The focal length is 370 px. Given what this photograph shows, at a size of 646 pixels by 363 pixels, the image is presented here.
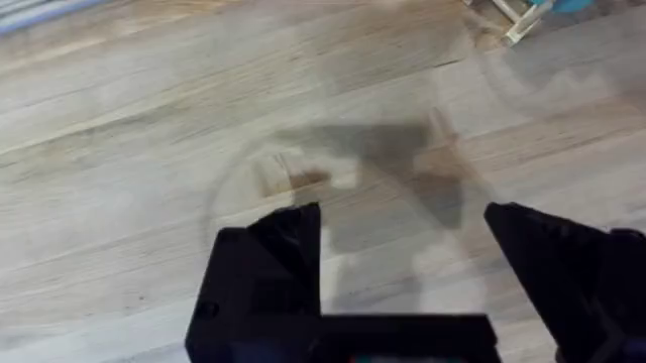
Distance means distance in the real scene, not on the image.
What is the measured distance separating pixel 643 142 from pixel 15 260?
75.1 cm

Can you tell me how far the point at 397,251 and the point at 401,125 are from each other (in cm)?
14.8

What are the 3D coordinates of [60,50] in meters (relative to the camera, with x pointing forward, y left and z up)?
(0.434, 0.307, 0.159)

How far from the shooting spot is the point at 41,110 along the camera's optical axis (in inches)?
17.19

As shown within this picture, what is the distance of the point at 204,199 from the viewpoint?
17.15 inches

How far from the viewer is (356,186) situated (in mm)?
431

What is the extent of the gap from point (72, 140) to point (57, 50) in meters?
0.107

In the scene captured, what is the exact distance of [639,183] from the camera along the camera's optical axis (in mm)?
423

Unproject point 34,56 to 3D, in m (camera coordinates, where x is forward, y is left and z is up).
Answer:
(0.435, 0.338, 0.152)

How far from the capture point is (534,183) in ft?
1.396

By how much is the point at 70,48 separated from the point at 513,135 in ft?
1.733

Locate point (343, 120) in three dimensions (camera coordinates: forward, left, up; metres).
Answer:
(0.429, -0.028, 0.075)

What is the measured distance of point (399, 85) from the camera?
0.426 metres

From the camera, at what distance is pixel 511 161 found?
425 mm

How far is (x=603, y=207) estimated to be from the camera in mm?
424

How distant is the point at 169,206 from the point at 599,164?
0.503 m

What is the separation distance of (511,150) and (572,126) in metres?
0.075

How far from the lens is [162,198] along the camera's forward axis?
43.7cm
